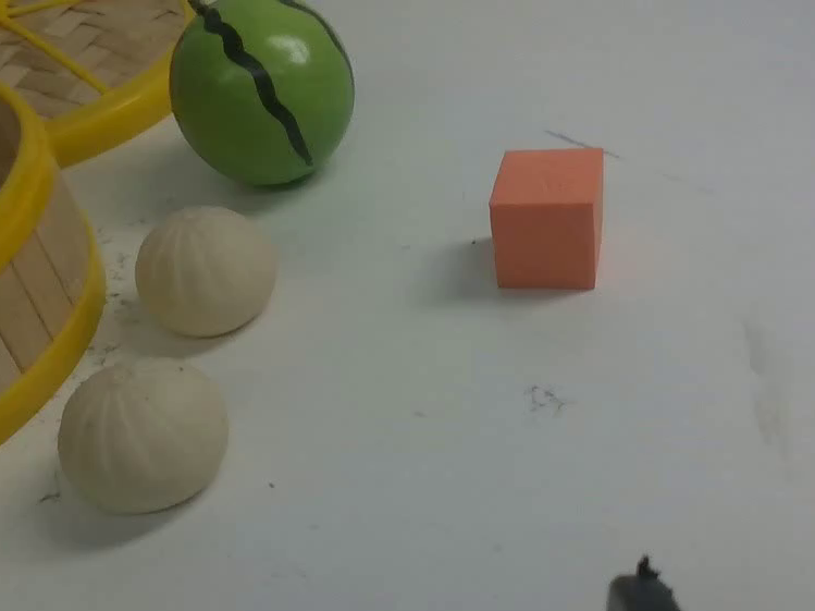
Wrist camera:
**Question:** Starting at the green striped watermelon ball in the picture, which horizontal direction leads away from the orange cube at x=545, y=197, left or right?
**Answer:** Left

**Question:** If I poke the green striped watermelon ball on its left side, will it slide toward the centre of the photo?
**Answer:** Yes

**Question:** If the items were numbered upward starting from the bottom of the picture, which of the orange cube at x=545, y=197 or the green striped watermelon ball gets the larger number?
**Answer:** The green striped watermelon ball

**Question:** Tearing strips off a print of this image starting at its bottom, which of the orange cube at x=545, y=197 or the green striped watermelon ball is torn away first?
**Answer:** The orange cube

